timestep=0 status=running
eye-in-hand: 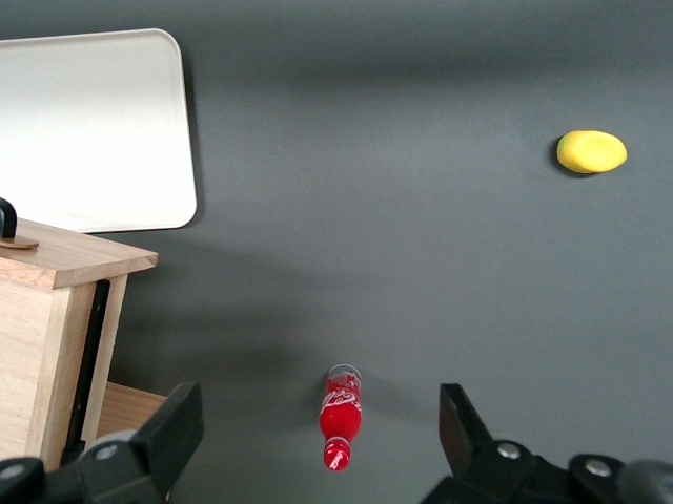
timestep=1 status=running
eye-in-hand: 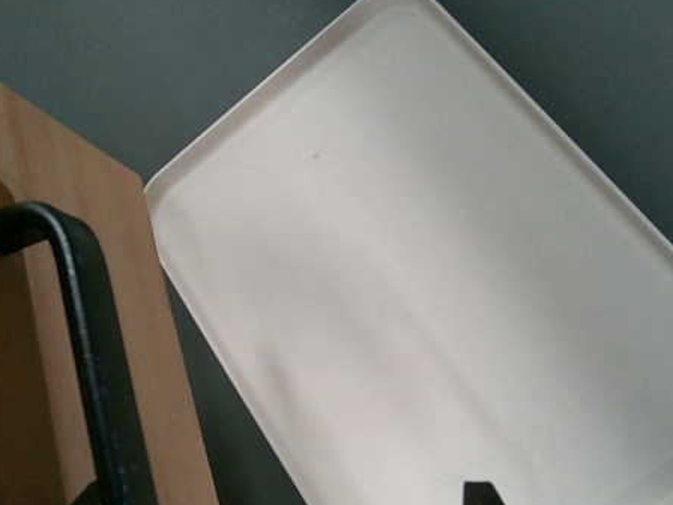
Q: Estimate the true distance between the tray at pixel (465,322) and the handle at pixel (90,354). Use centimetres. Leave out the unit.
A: 27.9
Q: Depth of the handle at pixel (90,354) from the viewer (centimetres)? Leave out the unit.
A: 12.7
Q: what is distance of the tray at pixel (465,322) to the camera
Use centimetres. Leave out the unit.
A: 36.9
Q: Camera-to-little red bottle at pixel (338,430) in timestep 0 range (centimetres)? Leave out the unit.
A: 47.1
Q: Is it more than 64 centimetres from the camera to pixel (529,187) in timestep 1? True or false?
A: False.
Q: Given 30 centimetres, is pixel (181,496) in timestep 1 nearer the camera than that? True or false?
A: True.
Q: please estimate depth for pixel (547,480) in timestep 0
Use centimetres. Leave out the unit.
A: 9.1
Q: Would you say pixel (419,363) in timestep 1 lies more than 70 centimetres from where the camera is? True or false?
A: False.
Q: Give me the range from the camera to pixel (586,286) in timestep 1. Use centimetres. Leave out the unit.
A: 35.5
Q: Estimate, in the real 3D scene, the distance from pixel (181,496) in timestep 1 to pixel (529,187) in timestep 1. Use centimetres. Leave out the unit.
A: 28.3
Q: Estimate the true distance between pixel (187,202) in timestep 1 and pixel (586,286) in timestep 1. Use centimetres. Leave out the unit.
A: 28.8
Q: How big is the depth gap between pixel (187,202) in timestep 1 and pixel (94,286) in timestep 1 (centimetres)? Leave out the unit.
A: 30.9
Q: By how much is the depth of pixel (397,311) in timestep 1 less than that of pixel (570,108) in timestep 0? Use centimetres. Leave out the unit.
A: 16.1
